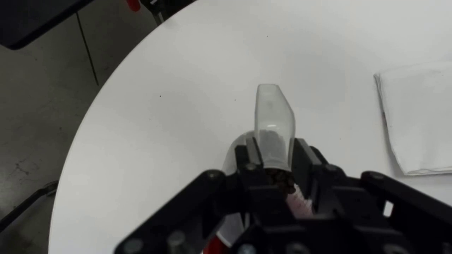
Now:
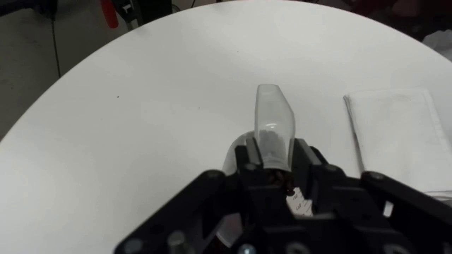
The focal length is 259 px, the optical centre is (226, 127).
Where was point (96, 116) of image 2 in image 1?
[143, 116]
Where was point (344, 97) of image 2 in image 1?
[375, 75]
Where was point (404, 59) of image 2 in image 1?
[441, 27]
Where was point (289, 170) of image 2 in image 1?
on the gripper
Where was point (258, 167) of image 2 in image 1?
on the gripper
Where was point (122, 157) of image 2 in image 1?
[172, 152]
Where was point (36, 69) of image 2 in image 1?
[53, 36]
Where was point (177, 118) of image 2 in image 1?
[215, 112]
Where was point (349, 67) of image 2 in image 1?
[382, 42]
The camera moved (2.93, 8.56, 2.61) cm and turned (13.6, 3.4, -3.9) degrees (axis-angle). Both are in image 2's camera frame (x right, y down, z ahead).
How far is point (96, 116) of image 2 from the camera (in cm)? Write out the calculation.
Match in image 1: (143, 116)
Lens distortion: small
Corrected for the turn = (143, 116) rotated by (-13.6, -3.4, 3.9) degrees = (123, 172)
Disparity in y = 172 − 116 = 56 px
Pixels from centre = 172 − 127 = 45 px
Depth = (focal length × move down − pixels from centre × move ahead) / disparity = (259 × 8.56 − 45 × 2.61) / 56 = (2217.04 − 117.45) / 56 = 2099.59 / 56 = 37.5 cm
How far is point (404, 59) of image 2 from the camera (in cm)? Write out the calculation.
Match in image 1: (441, 27)
Lens distortion: small
Corrected for the turn = (441, 27) rotated by (-13.6, -3.4, 3.9) degrees = (410, 108)
Disparity in y = 108 − 59 = 49 px
Pixels from centre = 108 − 127 = -19 px
Depth = (focal length × move down − pixels from centre × move ahead) / disparity = (259 × 8.56 − (-19) × 2.61) / 49 = (2217.04 − (-49.59)) / 49 = 2266.63 / 49 = 46.3 cm
